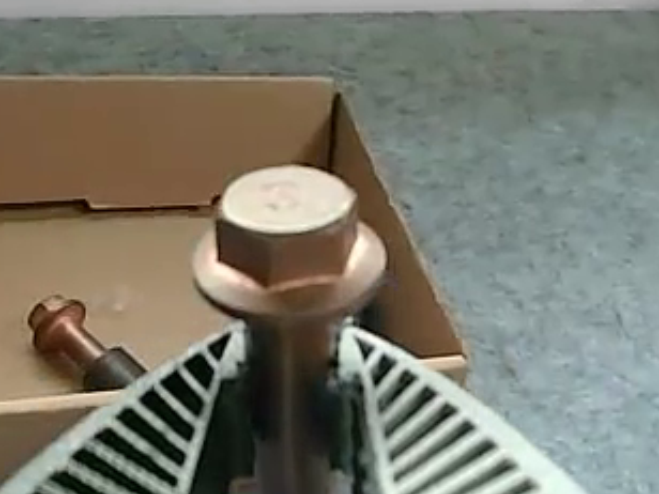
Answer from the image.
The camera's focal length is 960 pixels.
<question>Camera distance of the spot at pixel [595, 371]?
a) 25.0 in
b) 14.9 in</question>
<answer>b</answer>
<question>Camera distance of the spot at pixel [364, 407]?
a) 19.7 in
b) 4.4 in
c) 9.3 in</question>
<answer>b</answer>
<question>Camera distance of the spot at pixel [99, 296]?
a) 4.2 in
b) 9.3 in
c) 13.9 in
d) 6.2 in</question>
<answer>c</answer>
<question>Camera distance of the spot at pixel [390, 396]?
a) 2.2 in
b) 8.9 in
c) 4.4 in
d) 18.0 in</question>
<answer>c</answer>
<question>Camera distance of the spot at pixel [322, 157]?
a) 15.9 in
b) 9.6 in
c) 26.4 in</question>
<answer>a</answer>
<question>Camera distance of the spot at pixel [388, 144]?
a) 35.9 in
b) 18.3 in</question>
<answer>b</answer>
